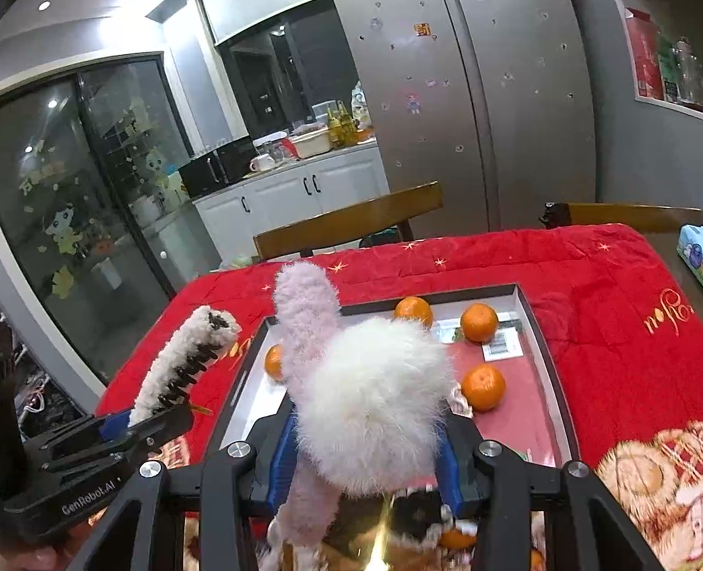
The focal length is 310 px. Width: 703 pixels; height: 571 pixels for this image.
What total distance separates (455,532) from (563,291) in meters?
0.301

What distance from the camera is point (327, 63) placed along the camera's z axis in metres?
1.631

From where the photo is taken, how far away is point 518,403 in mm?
228

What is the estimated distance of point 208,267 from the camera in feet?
7.327

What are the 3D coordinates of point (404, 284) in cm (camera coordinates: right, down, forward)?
(7.4, -0.1, 43.0)

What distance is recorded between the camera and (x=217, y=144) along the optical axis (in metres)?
2.011

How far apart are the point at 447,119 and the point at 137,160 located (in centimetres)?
184.2

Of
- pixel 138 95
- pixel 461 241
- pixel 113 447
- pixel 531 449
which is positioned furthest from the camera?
pixel 138 95

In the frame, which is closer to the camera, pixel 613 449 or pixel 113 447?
pixel 113 447

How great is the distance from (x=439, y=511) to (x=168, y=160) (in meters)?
2.406

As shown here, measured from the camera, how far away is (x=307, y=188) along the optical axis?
67.83 inches

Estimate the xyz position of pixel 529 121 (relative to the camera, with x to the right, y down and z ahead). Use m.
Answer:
(0.653, -0.632, 0.900)

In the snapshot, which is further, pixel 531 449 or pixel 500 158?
pixel 500 158

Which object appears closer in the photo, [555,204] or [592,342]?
[592,342]

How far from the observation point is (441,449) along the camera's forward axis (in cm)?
8.2

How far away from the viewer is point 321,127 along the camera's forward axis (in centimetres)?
164.3

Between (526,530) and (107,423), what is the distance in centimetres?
23.8

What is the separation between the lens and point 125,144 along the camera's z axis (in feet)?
4.723

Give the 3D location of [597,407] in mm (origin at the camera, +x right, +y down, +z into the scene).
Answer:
(219, 104, 194)

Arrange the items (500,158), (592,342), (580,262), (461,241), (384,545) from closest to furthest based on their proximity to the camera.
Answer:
(384,545) → (592,342) → (580,262) → (461,241) → (500,158)

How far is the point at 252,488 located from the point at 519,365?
0.272 m

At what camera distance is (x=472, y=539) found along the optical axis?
0.451 ft

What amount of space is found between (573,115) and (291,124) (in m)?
1.742
